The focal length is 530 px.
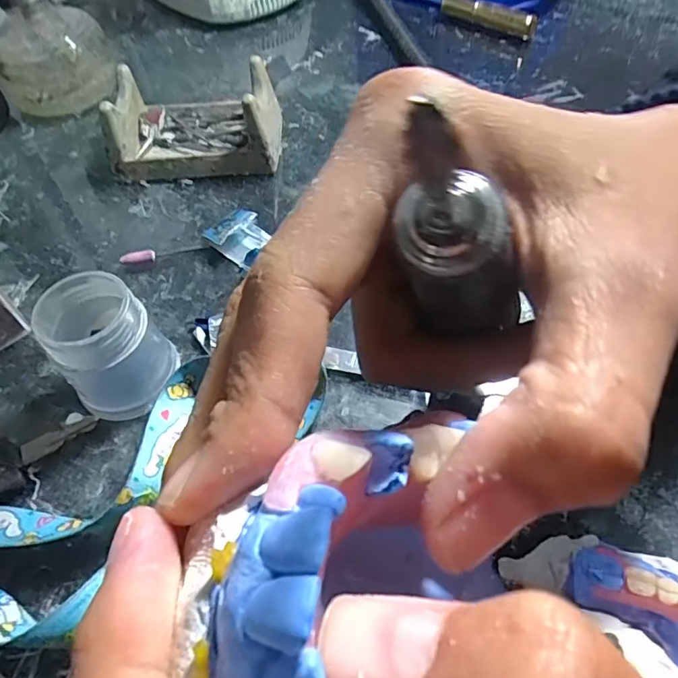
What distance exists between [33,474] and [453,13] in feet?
1.39

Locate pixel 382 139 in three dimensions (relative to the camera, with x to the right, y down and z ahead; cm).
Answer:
(0.7, -3.4, 8.9)

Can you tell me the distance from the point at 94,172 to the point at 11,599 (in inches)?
9.66

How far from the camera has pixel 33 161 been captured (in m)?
0.34

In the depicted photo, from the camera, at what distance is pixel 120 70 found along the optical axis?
1.031 ft

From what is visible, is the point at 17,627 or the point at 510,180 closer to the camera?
the point at 510,180

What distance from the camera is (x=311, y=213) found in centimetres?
8.7

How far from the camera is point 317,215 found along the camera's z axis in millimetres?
86

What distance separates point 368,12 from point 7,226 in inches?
12.58

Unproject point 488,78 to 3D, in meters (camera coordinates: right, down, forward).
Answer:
(0.104, -0.182, 0.368)

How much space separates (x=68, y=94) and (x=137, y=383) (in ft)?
0.84

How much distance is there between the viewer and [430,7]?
1.416 feet

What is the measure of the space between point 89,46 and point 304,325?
0.39 meters

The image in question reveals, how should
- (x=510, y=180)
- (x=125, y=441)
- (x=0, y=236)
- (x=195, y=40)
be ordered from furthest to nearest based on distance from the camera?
(x=195, y=40) → (x=0, y=236) → (x=125, y=441) → (x=510, y=180)

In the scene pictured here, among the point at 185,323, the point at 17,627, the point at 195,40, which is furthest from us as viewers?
the point at 195,40

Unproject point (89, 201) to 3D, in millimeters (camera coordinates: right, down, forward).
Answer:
(-148, -81, 313)

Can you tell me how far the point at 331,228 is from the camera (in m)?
0.09

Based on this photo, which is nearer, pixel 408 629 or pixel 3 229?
pixel 408 629

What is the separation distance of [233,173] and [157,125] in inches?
2.34

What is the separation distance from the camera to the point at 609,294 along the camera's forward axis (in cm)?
8.2

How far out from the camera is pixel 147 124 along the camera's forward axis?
326 mm

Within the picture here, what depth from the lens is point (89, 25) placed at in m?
0.36

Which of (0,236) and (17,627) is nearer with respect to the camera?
(17,627)
